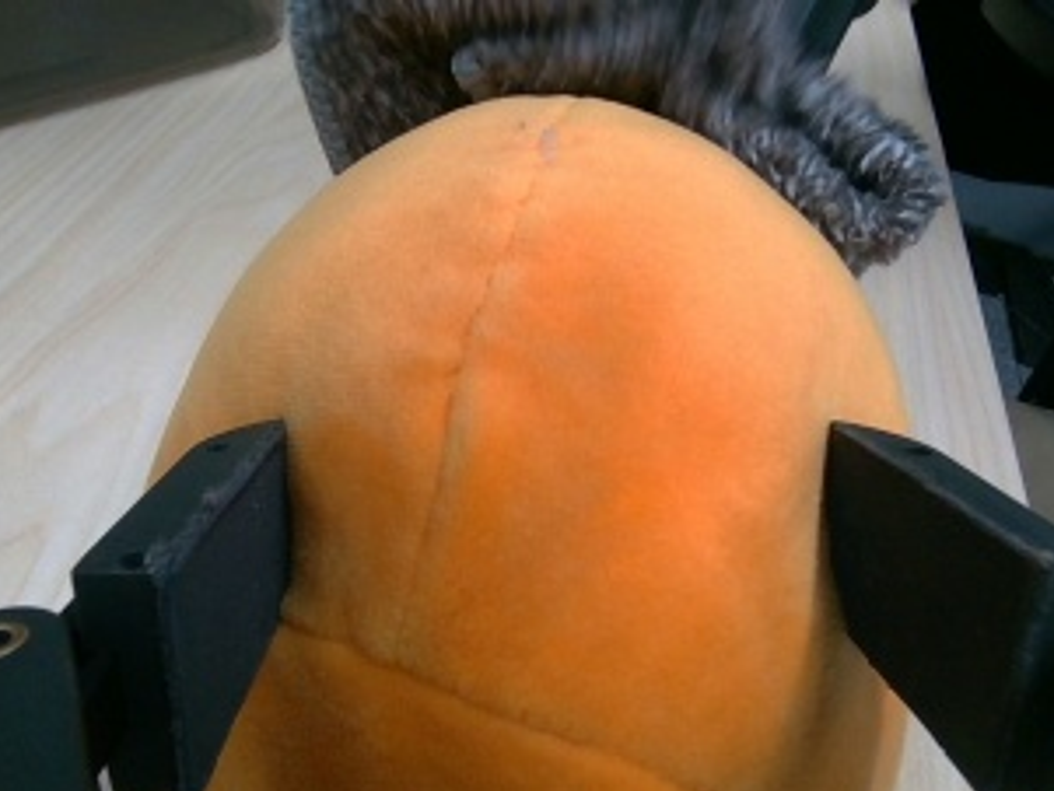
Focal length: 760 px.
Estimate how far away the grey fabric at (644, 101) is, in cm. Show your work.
Actual span: about 11.5 cm
Edges: (293, 33), (929, 157)
Span in the image = sqrt((929 - 293)^2 + (157 - 33)^2) = 648 px
Distance from the camera = focal length * actual span / span in the image = 760 * 11.5 / 648 = 13.5 cm
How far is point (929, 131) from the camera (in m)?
0.319
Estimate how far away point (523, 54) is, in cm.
13.4
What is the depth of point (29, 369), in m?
0.199
